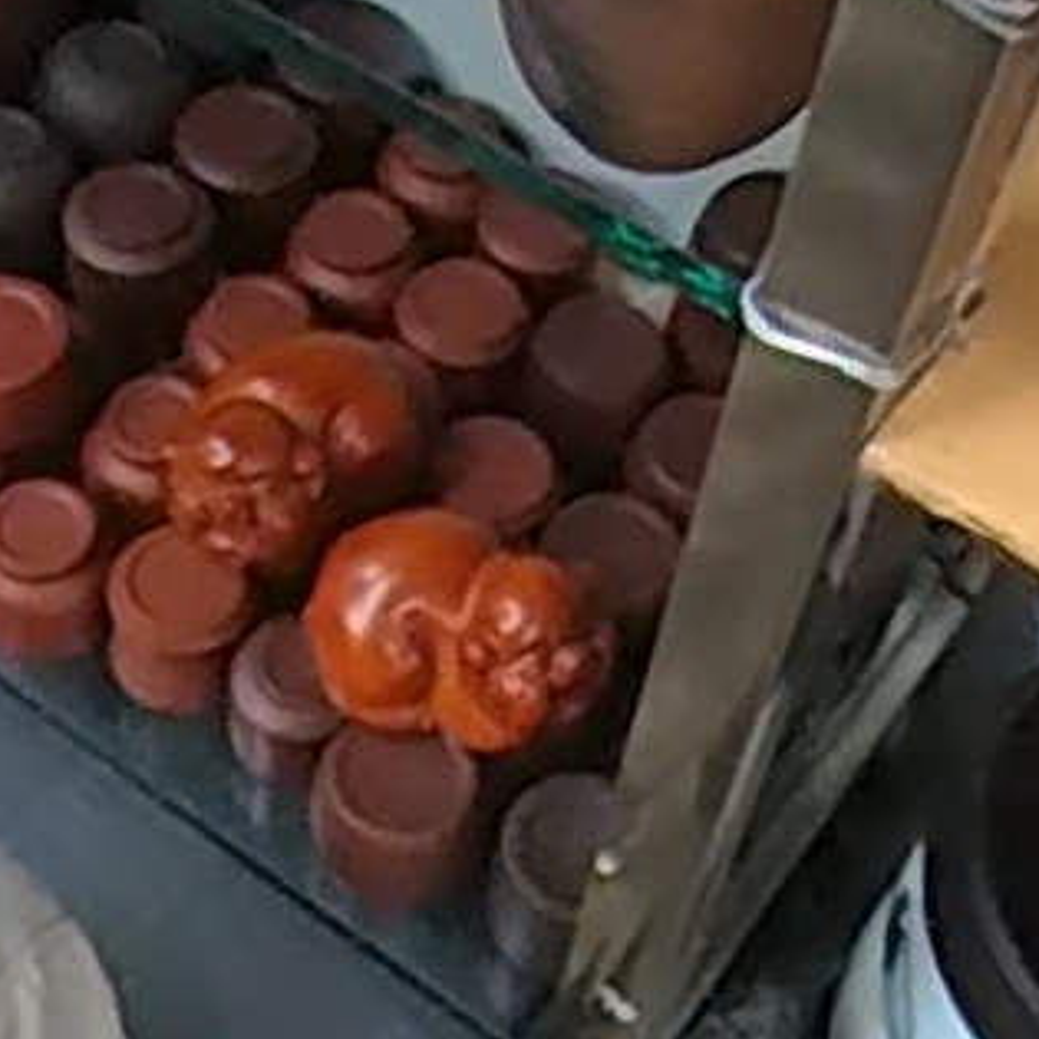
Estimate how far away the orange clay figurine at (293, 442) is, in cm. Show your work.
Edge pixels: (166, 455), (420, 453)
Actual size: about 9.2 cm
Size in the image = sqrt((420 - 166)^2 + (455 - 453)^2) = 254 px
Focal length: about 2210 px
Depth = focal length * actual size / size in the image = 2210 * 9.2 / 254 = 80.0 cm
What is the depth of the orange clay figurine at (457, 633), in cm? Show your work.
Edge pixels: (301, 631), (613, 631)
Actual size: about 10.7 cm
Size in the image = 613 - 301 = 312 px
Depth = focal length * actual size / size in the image = 2210 * 10.7 / 312 = 75.8 cm
